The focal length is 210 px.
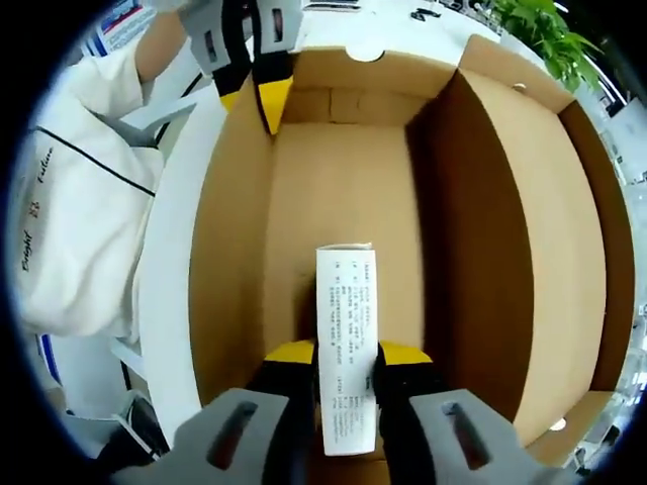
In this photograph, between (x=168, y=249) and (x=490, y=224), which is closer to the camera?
(x=490, y=224)

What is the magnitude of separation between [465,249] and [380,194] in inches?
3.25

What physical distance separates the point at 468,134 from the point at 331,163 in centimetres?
11.6

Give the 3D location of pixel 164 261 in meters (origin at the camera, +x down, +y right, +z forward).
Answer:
(0.015, -0.172, 0.157)

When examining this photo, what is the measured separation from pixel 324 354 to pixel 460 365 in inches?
4.50

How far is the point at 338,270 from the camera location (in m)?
0.092

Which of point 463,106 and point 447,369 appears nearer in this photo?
point 463,106

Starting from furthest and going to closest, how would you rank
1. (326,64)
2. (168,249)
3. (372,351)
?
1. (168,249)
2. (326,64)
3. (372,351)

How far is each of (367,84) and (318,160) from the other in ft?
0.260

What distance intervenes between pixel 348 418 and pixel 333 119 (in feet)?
0.734

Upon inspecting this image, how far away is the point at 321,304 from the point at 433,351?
11.7cm

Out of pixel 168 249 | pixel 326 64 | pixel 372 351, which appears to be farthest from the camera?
pixel 168 249

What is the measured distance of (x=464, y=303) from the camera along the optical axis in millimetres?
131

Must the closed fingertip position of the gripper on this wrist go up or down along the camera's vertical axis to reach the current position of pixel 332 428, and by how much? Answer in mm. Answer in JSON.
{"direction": "down", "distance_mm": 32}

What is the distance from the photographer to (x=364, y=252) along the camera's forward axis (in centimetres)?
9.4

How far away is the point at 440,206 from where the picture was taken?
16.6 cm

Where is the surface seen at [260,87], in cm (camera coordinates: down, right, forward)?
(-10.0, -5.0, 10.0)

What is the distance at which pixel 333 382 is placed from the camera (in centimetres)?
8.1

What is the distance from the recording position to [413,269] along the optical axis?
16.3cm

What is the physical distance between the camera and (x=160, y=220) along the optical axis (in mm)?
165

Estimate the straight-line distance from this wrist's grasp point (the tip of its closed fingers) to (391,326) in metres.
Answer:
0.039

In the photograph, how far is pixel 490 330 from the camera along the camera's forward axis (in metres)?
0.099

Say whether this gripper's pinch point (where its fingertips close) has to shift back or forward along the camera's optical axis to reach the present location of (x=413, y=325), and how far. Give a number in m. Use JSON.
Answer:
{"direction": "forward", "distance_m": 0.026}

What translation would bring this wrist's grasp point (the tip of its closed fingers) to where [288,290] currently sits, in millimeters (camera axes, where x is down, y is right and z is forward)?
(-22, -49, 25)

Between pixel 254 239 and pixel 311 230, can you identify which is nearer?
pixel 254 239

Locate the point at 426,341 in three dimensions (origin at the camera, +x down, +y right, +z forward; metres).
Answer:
(0.076, 0.069, 0.147)

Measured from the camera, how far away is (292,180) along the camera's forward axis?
171mm
